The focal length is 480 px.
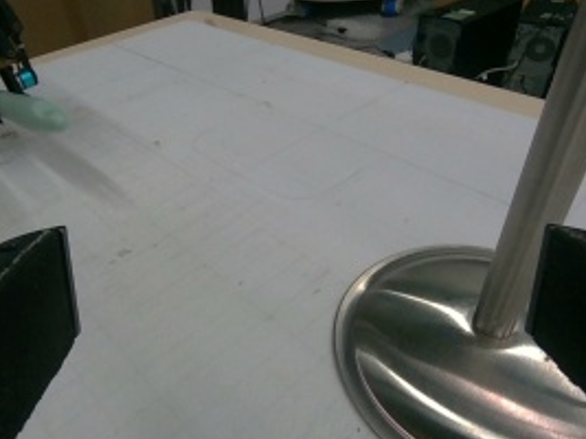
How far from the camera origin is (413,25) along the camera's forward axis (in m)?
2.65

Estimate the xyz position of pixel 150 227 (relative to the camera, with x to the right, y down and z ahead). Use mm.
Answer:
(-97, 5, 316)

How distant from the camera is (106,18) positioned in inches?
74.69

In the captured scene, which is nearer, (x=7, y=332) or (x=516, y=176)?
(x=7, y=332)

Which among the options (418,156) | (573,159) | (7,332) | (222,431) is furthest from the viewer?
(418,156)

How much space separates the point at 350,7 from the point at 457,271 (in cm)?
301.5

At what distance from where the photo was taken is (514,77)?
168.7 cm

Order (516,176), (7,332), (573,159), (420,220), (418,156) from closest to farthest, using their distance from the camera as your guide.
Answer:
(7,332)
(573,159)
(420,220)
(516,176)
(418,156)

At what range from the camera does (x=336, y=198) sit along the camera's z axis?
13.09 inches

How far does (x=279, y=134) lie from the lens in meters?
0.41

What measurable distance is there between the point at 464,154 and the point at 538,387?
0.673ft

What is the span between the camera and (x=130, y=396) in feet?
0.71

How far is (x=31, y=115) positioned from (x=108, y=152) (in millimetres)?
68

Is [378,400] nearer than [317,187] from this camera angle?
Yes

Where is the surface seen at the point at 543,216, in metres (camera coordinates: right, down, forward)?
(0.091, -0.001, 0.183)

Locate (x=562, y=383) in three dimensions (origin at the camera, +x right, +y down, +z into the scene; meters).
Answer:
(0.108, 0.066, 0.201)

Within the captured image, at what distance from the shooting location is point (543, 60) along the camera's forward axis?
161.9 centimetres

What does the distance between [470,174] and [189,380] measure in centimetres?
23.9

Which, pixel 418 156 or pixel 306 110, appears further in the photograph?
pixel 306 110

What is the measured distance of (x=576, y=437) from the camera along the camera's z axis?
18.6 centimetres

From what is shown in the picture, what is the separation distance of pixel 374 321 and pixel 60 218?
23.0cm

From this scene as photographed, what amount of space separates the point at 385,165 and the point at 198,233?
149 mm

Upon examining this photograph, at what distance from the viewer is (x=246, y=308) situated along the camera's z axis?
0.841 feet
